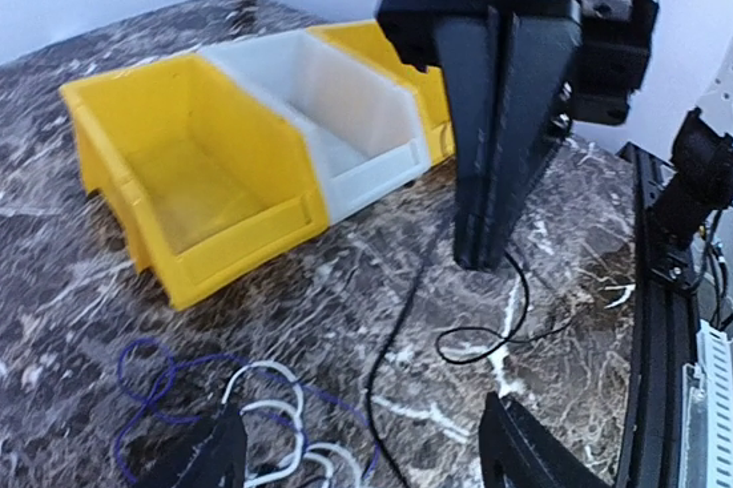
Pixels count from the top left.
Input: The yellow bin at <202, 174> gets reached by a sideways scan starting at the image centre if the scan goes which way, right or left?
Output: Left.
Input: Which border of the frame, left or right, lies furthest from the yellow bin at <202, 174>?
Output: Right.
